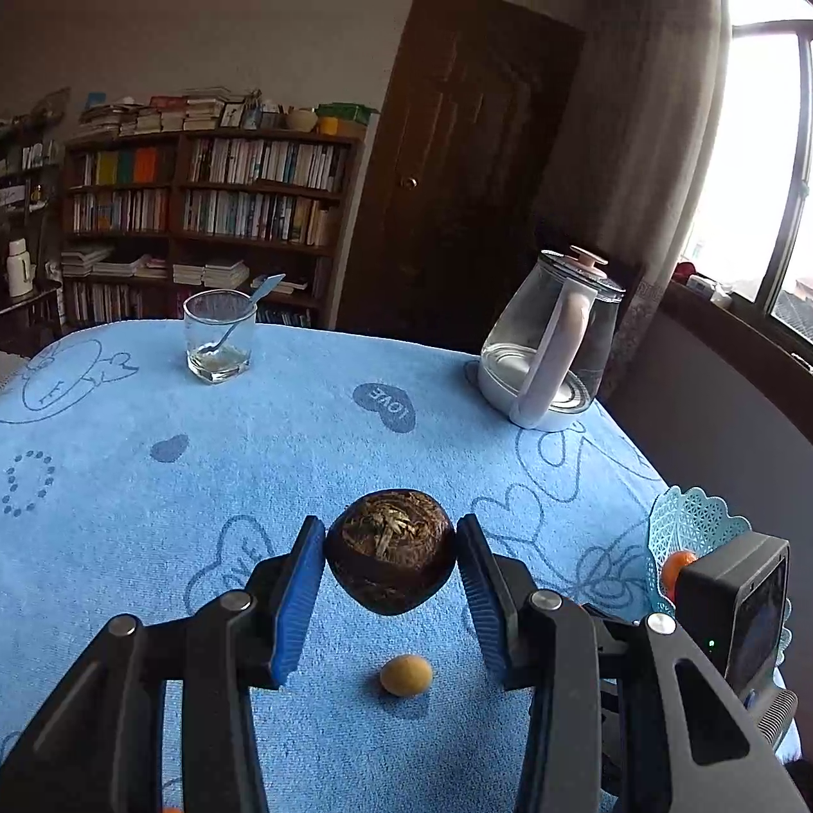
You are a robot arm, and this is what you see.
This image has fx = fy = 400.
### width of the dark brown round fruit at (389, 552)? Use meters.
Just about 0.040 meters.

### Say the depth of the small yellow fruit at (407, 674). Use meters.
About 0.179 meters from the camera.

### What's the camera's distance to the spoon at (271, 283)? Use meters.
It's about 0.314 meters away.

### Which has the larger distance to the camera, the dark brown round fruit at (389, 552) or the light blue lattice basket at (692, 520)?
That's the light blue lattice basket.

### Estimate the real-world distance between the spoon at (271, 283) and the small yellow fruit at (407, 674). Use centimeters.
Around 30.8 centimeters.

